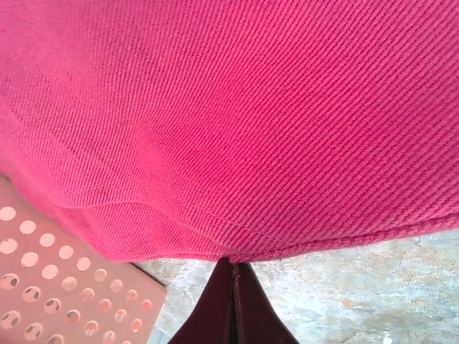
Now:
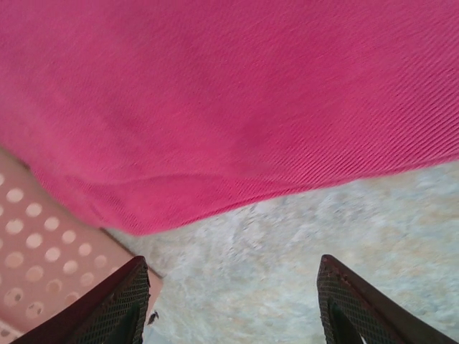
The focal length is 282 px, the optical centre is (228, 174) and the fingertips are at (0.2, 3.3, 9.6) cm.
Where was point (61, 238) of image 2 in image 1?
[58, 254]
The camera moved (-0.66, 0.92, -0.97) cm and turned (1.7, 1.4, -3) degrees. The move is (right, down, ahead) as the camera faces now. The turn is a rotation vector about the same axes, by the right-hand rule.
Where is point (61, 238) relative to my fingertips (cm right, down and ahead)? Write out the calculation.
Match in image 1: (58, 254)
Lens distortion: small
With the camera's turn undone = (58, 254) rotated by (-1.7, -1.4, 3) degrees = (43, 255)
Parallax in x = 43 - 61 = -18 px
Pixels from centre = 43 - 228 = -185 px
Depth = (focal length · move right - pixels from centre · move ahead) / parallax = (282 · (-0.66) - (-185) · (-0.97)) / (-18) = (-186.12 - 179.45) / (-18) = -365.57 / (-18) = 20.3 cm
Right of the camera ≈ -12.2 cm
Down from the camera ≈ 4.6 cm
Offset = (right, down, depth) - fingertips = (-12.2, 4.6, 20.3) - (0.2, 3.3, 9.6) = (-12.4, 1.3, 10.7) cm
Would the fingertips close on that exact spot? no
